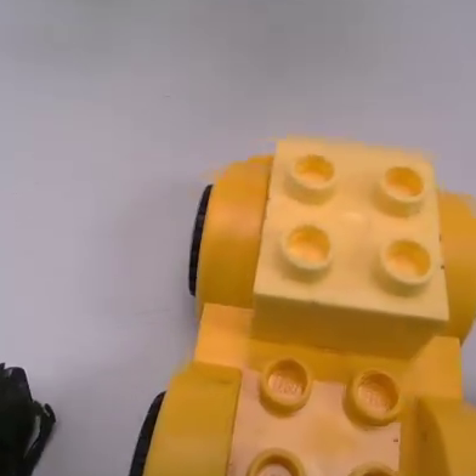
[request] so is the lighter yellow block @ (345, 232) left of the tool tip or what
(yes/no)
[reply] no
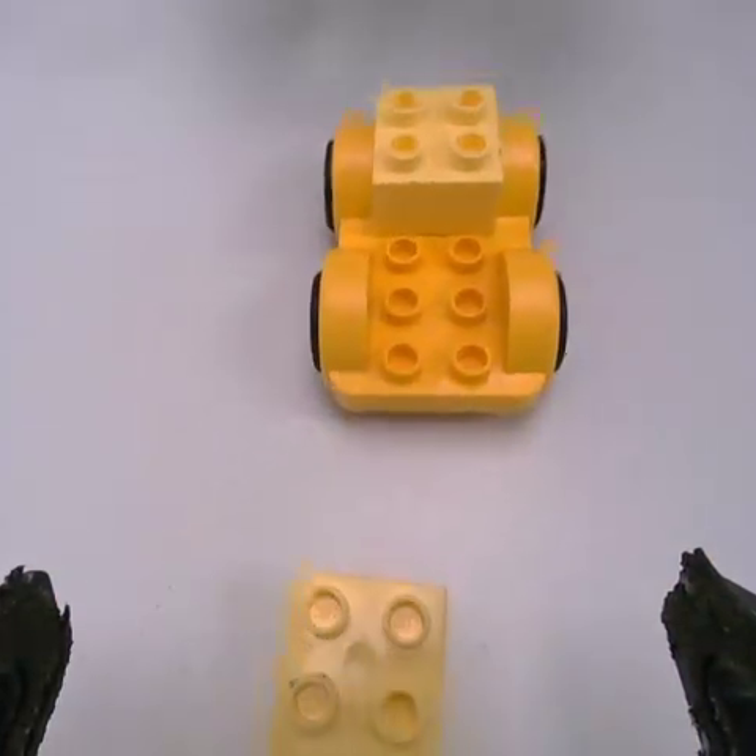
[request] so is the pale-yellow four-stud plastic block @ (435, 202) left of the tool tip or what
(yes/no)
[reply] no
